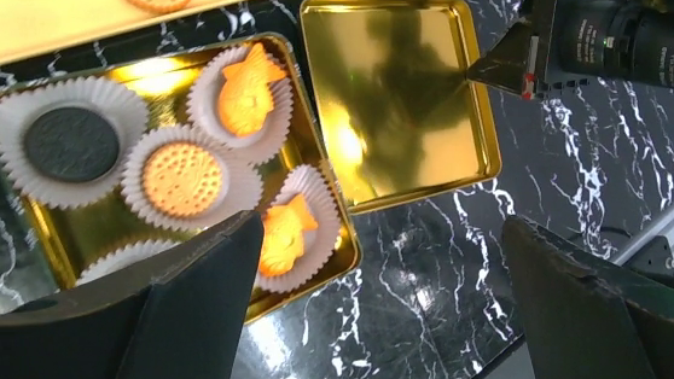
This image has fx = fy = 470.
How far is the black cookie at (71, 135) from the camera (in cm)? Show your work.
Real span ~ 4.4 cm
Edges: (71, 106), (71, 182)
Span in the image = 182 - 106 = 76 px
Distance from the camera = focal length * real span / span in the image = 470 * 4.4 / 76 = 27.2 cm
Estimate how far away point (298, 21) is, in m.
0.36
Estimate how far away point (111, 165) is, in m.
0.28
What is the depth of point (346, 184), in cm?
37.9
